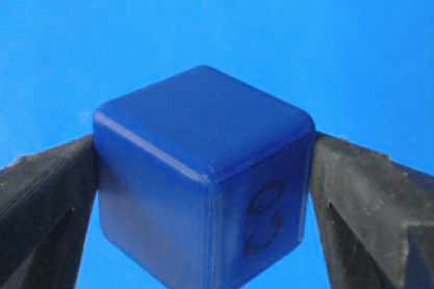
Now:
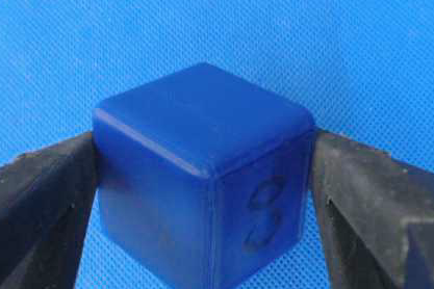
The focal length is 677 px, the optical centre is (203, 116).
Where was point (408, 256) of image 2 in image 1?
on the gripper
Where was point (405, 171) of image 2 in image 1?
on the gripper
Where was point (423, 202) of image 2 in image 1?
on the gripper
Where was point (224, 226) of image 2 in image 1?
moved
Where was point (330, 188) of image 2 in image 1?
on the gripper
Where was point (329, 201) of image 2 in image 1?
on the gripper
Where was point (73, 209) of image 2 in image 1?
on the gripper
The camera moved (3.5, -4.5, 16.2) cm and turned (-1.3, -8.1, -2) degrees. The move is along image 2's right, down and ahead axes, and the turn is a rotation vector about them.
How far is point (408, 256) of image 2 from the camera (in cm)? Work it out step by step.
In image 1: it moves with the camera, so can't triangulate
Depth by eye ≈ 9.6 cm
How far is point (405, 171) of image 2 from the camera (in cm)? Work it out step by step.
In image 1: it moves with the camera, so can't triangulate
Depth by eye ≈ 11.8 cm
